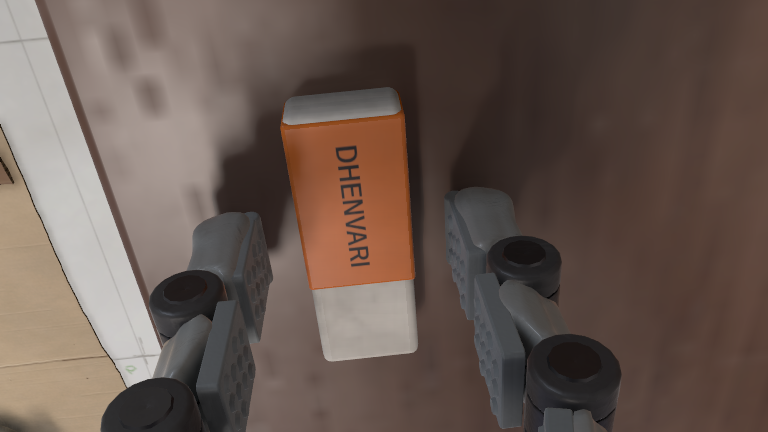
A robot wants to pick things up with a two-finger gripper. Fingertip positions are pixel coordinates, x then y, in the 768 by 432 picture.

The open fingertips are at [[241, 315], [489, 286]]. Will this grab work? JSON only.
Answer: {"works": false, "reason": "blocked"}

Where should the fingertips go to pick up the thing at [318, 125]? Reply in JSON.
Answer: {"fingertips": [[345, 40], [364, 360]]}

